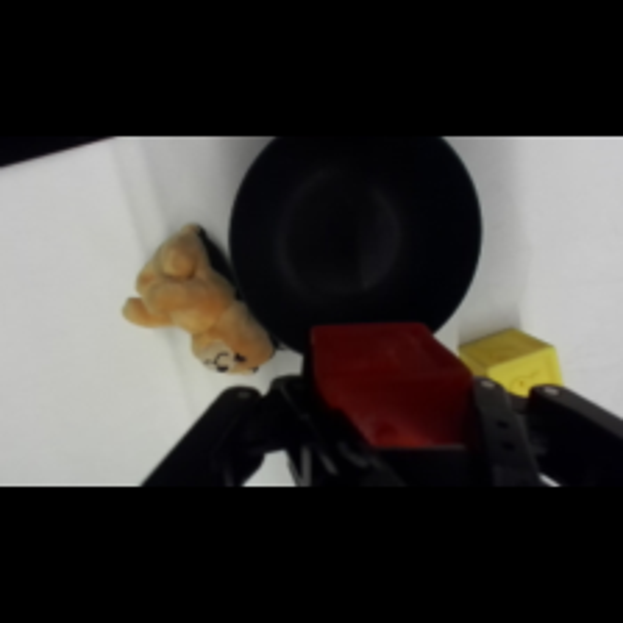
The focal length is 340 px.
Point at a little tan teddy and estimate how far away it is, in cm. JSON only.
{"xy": [179, 287], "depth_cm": 22.8}
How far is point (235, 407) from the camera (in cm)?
10.4
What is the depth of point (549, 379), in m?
0.271
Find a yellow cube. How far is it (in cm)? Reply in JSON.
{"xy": [521, 362], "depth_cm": 26.8}
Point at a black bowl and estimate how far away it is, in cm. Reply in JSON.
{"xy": [326, 229], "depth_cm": 28.9}
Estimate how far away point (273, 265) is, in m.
0.287
